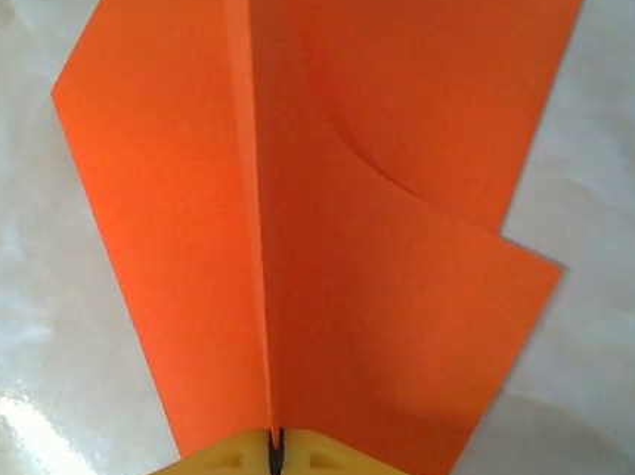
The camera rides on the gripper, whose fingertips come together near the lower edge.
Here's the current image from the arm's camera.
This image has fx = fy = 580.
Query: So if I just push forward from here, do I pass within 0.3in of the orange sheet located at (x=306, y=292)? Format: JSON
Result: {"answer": false}
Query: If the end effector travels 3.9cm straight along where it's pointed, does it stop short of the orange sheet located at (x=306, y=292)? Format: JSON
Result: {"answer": false}
